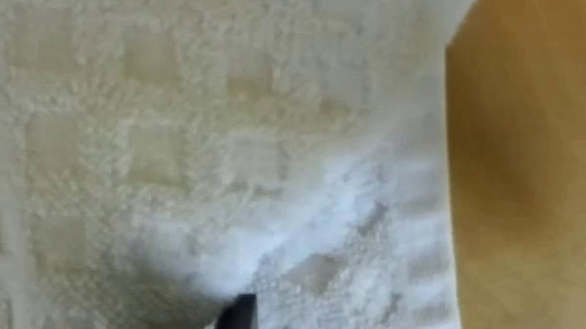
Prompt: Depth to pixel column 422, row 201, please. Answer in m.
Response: 0.165 m

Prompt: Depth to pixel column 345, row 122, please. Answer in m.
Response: 0.138 m

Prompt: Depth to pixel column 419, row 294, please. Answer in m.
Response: 0.169 m

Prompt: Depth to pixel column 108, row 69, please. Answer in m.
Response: 0.133 m

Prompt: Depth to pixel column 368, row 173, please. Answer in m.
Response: 0.162 m

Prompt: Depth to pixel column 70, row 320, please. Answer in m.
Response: 0.140 m

